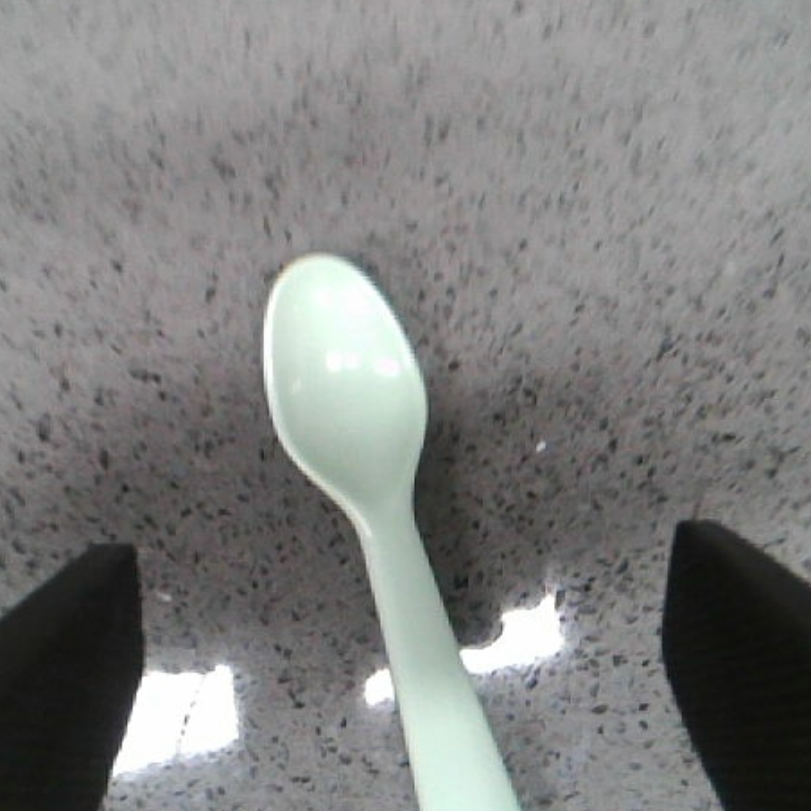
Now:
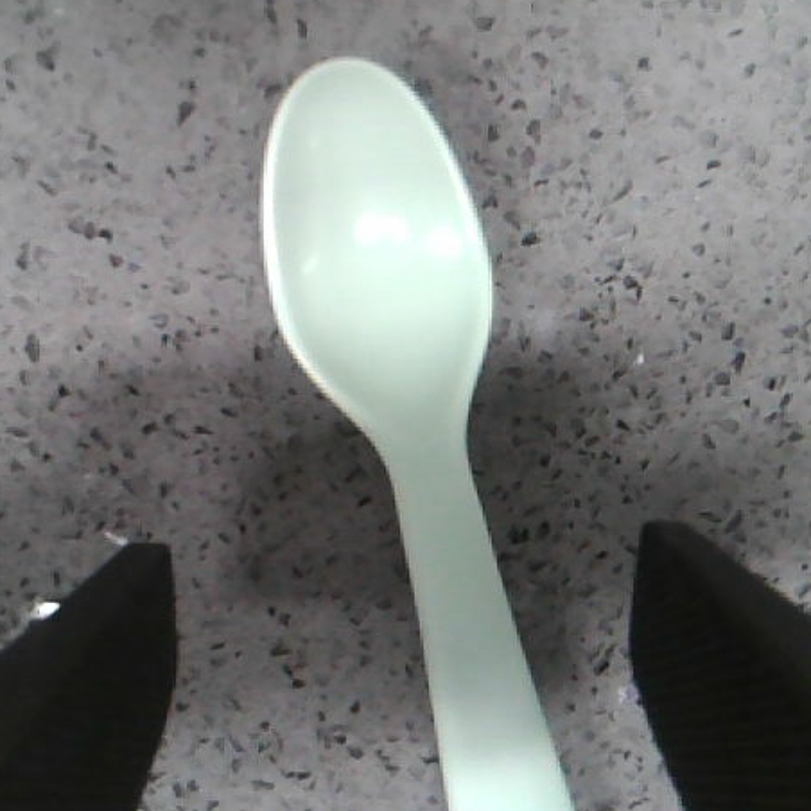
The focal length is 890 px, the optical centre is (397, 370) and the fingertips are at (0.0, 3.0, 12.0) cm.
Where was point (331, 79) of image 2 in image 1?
[307, 271]
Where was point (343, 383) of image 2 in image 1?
[324, 473]
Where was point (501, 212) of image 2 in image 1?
[431, 348]
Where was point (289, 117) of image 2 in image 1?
[280, 295]
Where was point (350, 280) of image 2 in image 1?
[325, 399]
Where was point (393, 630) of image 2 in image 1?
[370, 660]
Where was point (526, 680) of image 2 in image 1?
[470, 690]
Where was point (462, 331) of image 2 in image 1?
[406, 432]
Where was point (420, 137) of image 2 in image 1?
[369, 302]
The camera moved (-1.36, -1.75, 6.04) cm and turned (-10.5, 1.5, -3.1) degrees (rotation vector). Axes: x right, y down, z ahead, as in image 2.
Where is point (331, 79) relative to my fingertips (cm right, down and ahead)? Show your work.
Same point in image 1: (307, 271)
Lens distortion: small
Corrected for the turn = (307, 271) rotated by (10.5, -1.5, 3.1) degrees = (290, 94)
Disparity in x = 290 - 331 = -41 px
Pixels from centre = 290 - 397 = -107 px
Depth = (focal length * move right - pixels from centre * move ahead) / disparity = (890 * (-1.36) - (-107) * 6.04) / (-41) = (-1210.4 - (-646.28)) / (-41) = -564.12 / (-41) = 13.8 cm
Right of the camera = (x - centre x) * depth / focal length = (331 - 397) * 13.8 / 890 = -1.0 cm
Down from the camera = (y - centre y) * depth / focal length = (79 - 370) * 13.8 / 890 = -4.5 cm
From the fingertips = (right, down, depth) - fingertips = (-1.0, -4.5, 13.8) - (0.0, 3.0, 12.0) = (-1.0, -7.5, 1.8) cm
Would the fingertips close on that exact spot? no
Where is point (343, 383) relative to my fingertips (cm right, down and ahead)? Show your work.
Same point in image 1: (324, 473)
Lens distortion: small
Corrected for the turn = (324, 473) rotated by (10.5, -1.5, 3.1) degrees = (300, 305)
Disparity in y = 305 - 383 = -78 px
Pixels from centre = 305 - 370 = -65 px
Depth = (focal length * move down - pixels from centre * move ahead) / disparity = (890 * (-1.75) - (-65) * 6.04) / (-78) = (-1557.5 - (-392.6)) / (-78) = -1164.9 / (-78) = 14.9 cm
Right of the camera = (x - centre x) * depth / focal length = (343 - 397) * 14.9 / 890 = -0.9 cm
Down from the camera = (y - centre y) * depth / focal length = (383 - 370) * 14.9 / 890 = 0.2 cm
From the fingertips = (right, down, depth) - fingertips = (-0.9, 0.2, 14.9) - (0.0, 3.0, 12.0) = (-0.9, -2.8, 2.9) cm
Would the fingertips close on that exact spot? no
